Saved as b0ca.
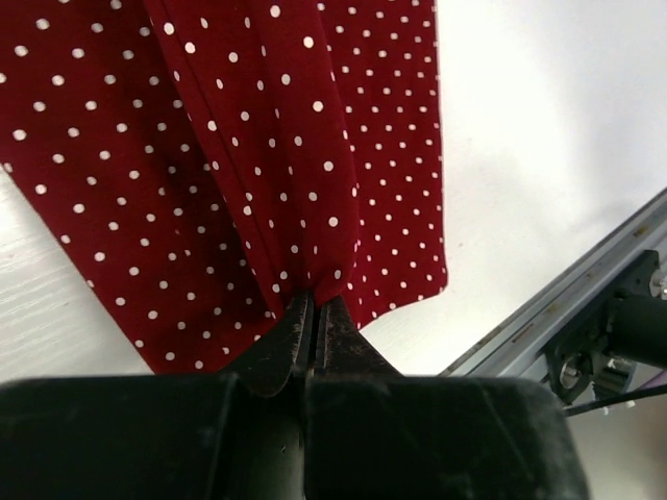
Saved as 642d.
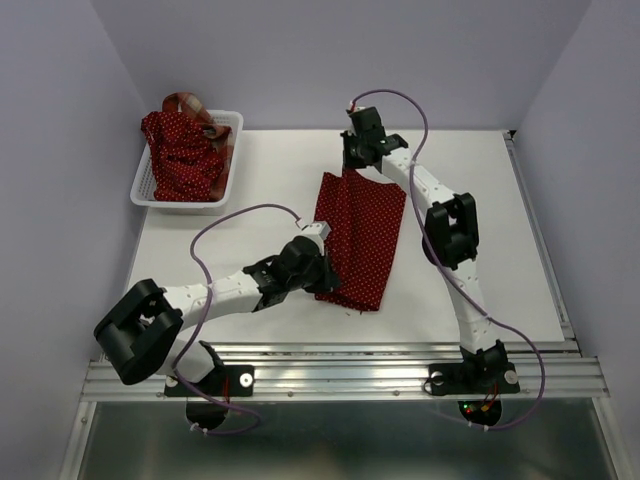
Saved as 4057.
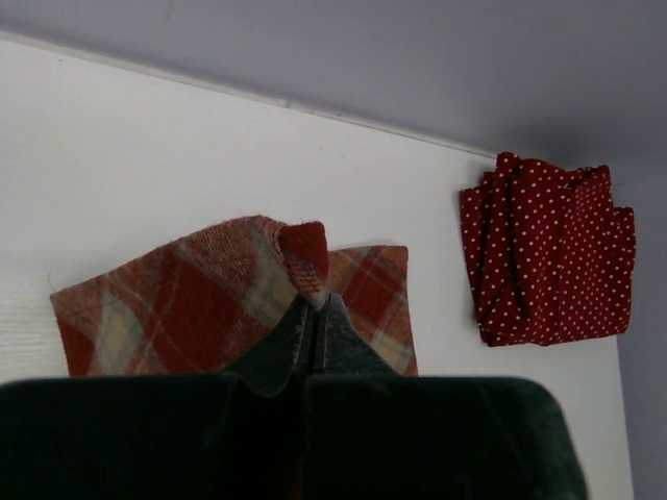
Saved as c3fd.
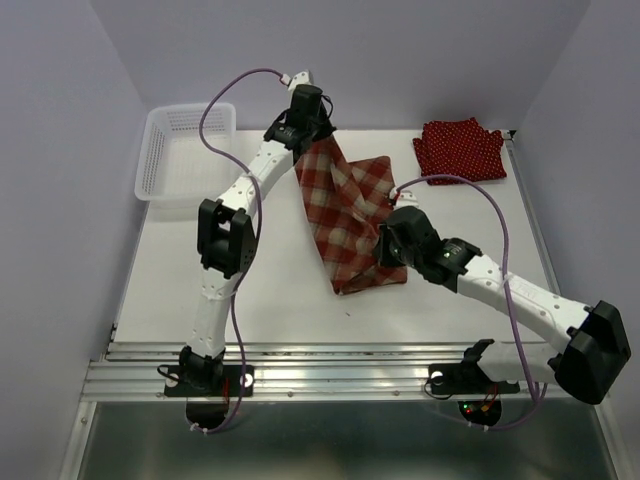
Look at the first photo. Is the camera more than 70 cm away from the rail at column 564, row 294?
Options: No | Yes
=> No
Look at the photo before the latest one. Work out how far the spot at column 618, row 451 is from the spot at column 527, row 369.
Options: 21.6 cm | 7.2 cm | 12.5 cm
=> 21.6 cm
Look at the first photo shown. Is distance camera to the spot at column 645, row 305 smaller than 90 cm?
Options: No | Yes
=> Yes
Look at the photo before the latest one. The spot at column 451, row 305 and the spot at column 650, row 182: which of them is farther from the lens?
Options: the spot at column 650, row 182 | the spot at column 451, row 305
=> the spot at column 650, row 182
